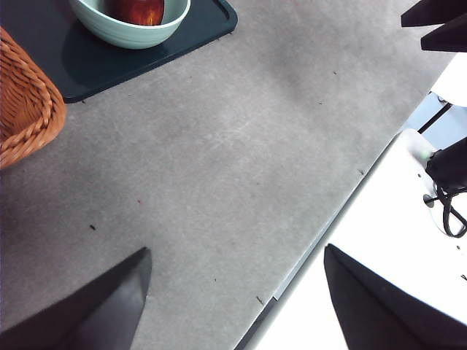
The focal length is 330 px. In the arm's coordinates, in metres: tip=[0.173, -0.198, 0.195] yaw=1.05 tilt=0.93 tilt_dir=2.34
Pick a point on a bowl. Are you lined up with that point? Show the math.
Bowl: at (125, 33)
Spot straight below the gripper: (164, 316)
Error right in the image: about -0.071 m
Error up in the image: about 0.237 m
Image right, in the arm's axes = (cos(yaw), sin(yaw)) = (cos(1.05), sin(1.05)) = (0.498, 0.867)
Image up, in the arm's axes = (-sin(yaw), cos(yaw)) = (-0.867, 0.498)
Move = error right * image right + error up * image up = -0.071 * (0.498, 0.867) + 0.237 * (-0.867, 0.498) = (-0.241, 0.056) m
Goal = tip + move = (0.173, -0.198) + (-0.241, 0.056) = (-0.068, -0.142) m
Distance to move = sqrt((-0.241)^2 + 0.056^2) = 0.247 m
Lined up (within 0.02 m)? 0.247 >= 0.02, so no
